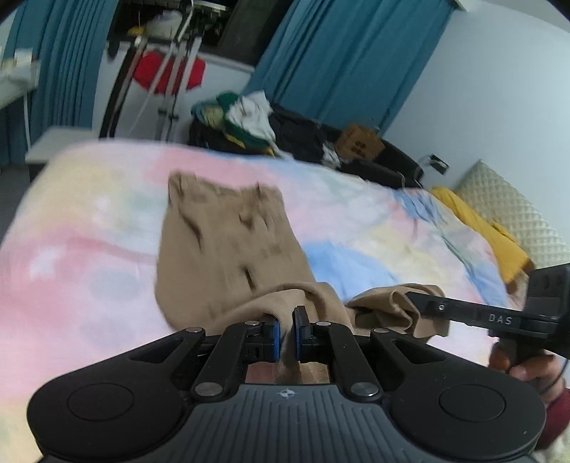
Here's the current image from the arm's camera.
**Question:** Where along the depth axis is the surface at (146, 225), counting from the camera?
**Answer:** Maybe 42.9 cm.

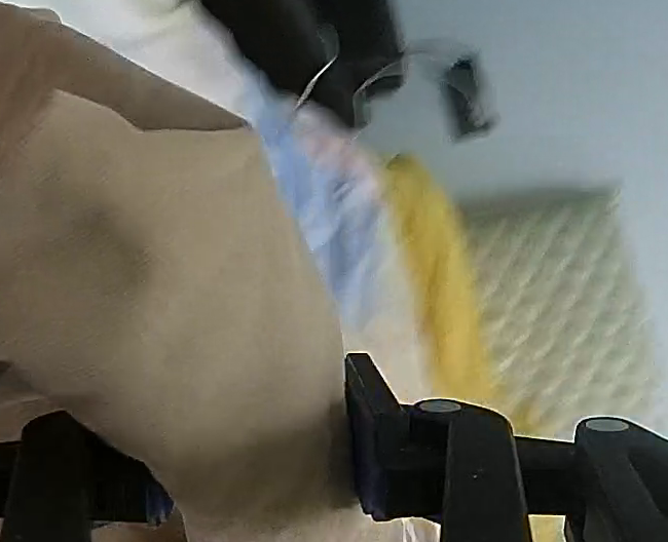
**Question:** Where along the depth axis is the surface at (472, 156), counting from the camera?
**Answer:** Maybe 144.6 cm.

